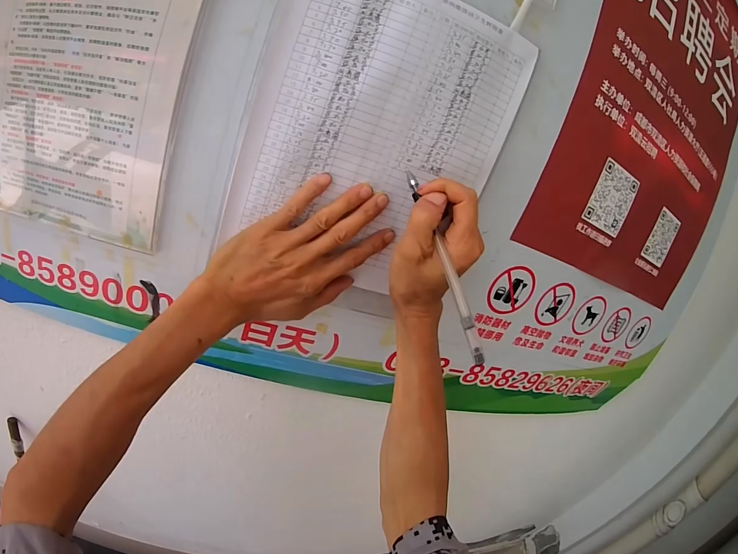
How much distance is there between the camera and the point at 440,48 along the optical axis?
24.9 cm

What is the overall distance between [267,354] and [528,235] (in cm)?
30.8

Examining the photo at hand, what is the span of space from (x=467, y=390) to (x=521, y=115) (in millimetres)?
347

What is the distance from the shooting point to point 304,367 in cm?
41.8

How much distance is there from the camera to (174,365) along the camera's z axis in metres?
0.262

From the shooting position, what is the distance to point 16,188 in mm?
233

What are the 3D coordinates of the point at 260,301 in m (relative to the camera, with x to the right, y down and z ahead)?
(-0.092, 0.022, 0.310)

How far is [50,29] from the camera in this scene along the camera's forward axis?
0.559 ft

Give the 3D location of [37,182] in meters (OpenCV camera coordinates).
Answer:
(-0.299, -0.084, 0.238)

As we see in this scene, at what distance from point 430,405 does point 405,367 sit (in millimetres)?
45

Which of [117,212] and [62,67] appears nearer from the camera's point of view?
[62,67]

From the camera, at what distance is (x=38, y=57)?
180mm

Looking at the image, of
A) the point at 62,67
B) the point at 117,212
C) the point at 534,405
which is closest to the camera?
the point at 62,67

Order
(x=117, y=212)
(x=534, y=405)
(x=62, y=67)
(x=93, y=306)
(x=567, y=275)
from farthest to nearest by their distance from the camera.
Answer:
(x=534, y=405), (x=567, y=275), (x=93, y=306), (x=117, y=212), (x=62, y=67)

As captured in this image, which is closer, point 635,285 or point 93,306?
point 93,306

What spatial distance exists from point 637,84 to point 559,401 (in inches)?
19.40

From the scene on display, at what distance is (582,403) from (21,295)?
2.936 feet

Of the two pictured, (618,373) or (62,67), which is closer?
(62,67)

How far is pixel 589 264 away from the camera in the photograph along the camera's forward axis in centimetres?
41.3

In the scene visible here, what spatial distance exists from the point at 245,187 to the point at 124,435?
0.221 m

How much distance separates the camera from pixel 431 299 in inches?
12.48

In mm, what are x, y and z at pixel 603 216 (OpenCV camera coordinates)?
(281, -64, 378)

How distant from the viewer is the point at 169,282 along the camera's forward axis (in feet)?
1.088
